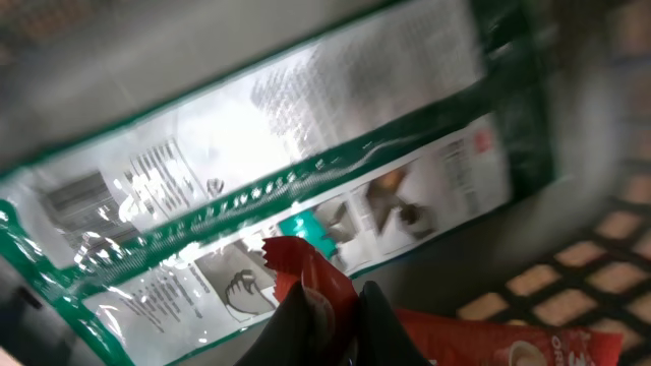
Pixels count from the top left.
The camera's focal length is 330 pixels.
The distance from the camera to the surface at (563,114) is 0.192 meters.
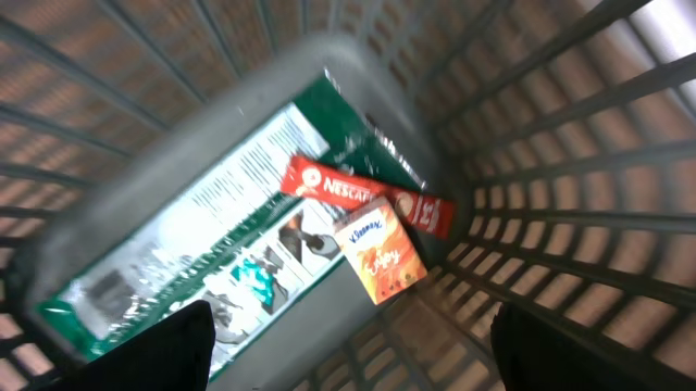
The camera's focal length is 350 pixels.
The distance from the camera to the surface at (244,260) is 0.294 meters.
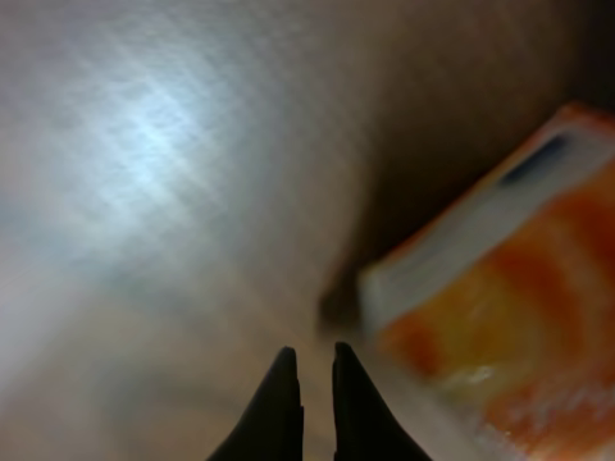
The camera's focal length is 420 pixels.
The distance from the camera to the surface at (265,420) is 0.063 meters.
